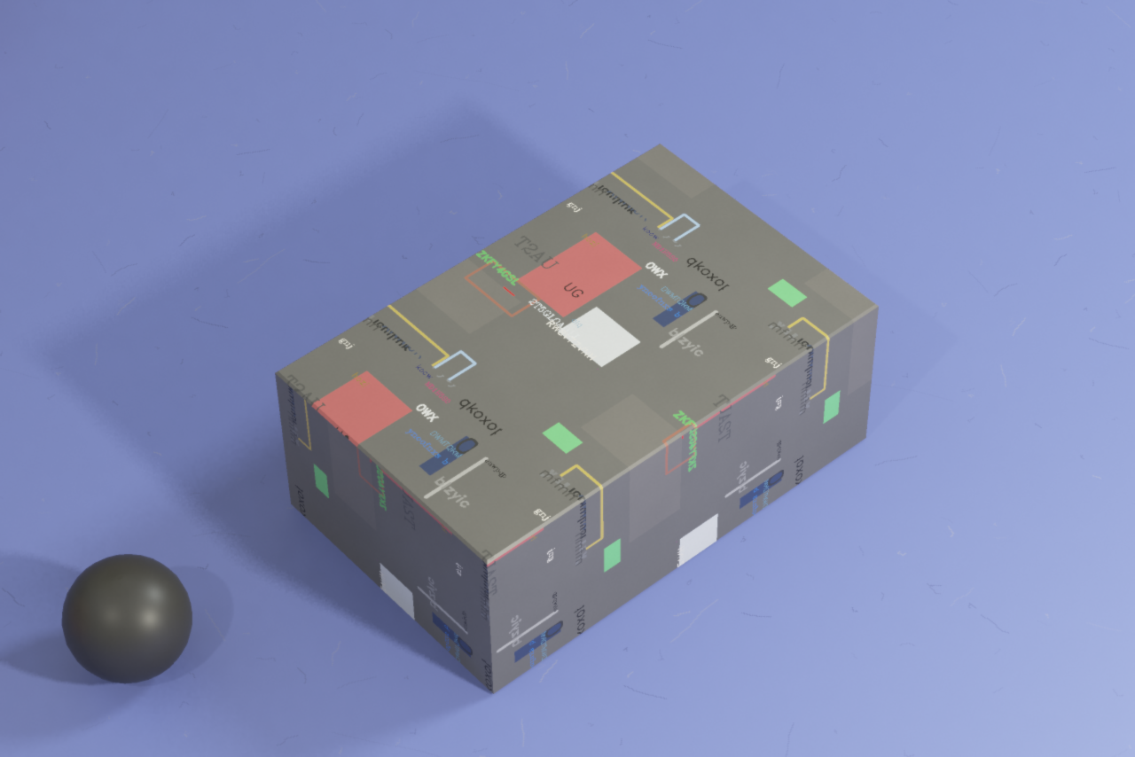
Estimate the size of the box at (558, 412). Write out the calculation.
Actual size ≈ 17.7 cm
Endpoints: (348, 557), (800, 247)
Size in the image = √((800 − 348)² + (557 − 247)²) = 548 px
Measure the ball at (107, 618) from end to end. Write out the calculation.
Actual size ≈ 3.9 cm
Endpoints: (62, 618), (191, 618)
Size in the image = 191 − 62 = 129 px
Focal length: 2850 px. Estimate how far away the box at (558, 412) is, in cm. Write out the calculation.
Distance from the camera = focal length × actual size ÷ size in the image = 2850 × 17.7 ÷ 548 = 92.1 cm
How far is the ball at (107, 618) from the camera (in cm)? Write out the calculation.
Distance from the camera = focal length × actual size ÷ size in the image = 2850 × 3.9 ÷ 129 = 86.2 cm
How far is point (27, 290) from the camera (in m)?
1.005
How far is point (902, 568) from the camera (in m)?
0.913
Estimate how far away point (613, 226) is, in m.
0.931
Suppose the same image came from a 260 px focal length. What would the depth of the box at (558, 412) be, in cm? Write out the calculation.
Distance from the camera = focal length × actual size ÷ size in the image = 260 × 17.7 ÷ 548 = 8.4 cm
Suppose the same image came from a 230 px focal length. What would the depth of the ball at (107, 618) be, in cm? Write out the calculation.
Distance from the camera = focal length × actual size ÷ size in the image = 230 × 3.9 ÷ 129 = 7.0 cm
